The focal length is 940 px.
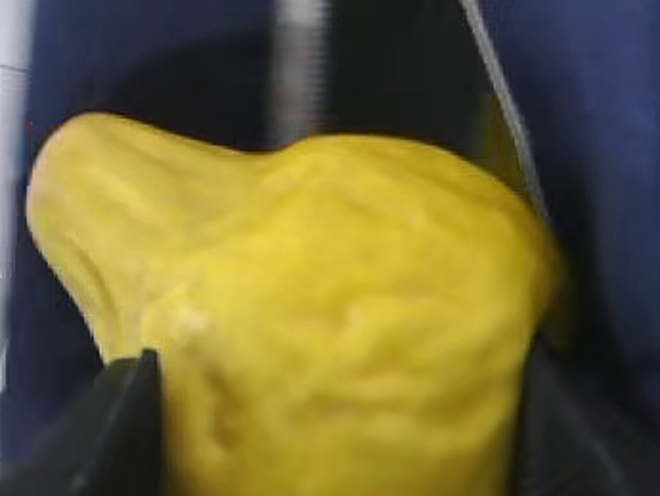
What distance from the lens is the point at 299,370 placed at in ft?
0.335

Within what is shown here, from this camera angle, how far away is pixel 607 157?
4.14 inches

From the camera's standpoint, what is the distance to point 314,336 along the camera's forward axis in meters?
0.102

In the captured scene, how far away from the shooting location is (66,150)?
0.127m

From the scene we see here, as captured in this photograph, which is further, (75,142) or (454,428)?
(75,142)

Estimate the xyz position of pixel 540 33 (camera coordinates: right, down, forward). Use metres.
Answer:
(0.025, -0.025, 0.109)

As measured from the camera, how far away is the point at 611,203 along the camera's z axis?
0.346 ft

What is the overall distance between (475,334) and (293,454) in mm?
24

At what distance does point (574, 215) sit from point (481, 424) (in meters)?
0.027

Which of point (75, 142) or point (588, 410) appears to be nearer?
point (588, 410)

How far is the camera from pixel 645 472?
88 mm

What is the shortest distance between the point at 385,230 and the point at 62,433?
0.133ft

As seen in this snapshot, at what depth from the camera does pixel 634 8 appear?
0.103 meters

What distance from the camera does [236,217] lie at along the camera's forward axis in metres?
0.113

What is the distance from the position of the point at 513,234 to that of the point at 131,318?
1.89 inches

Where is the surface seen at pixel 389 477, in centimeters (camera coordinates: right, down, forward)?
(0.6, 2.5, 10.3)

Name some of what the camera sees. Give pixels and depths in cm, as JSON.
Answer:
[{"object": "pear", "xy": [322, 364], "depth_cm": 10.2}]
